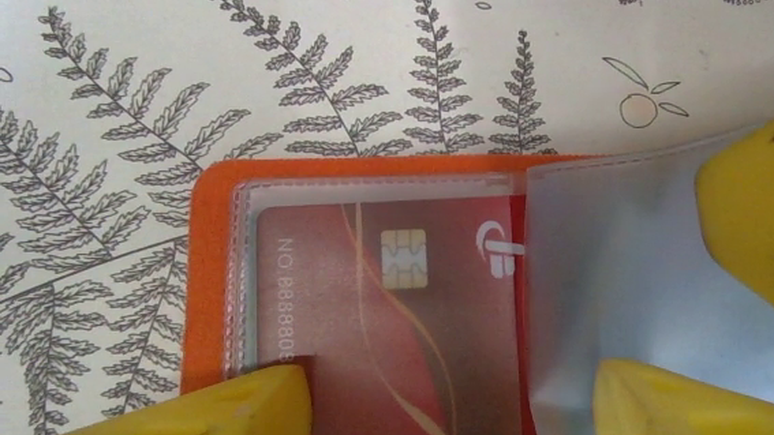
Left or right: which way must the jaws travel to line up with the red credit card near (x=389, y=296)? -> left
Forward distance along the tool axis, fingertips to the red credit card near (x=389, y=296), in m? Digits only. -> 0.011
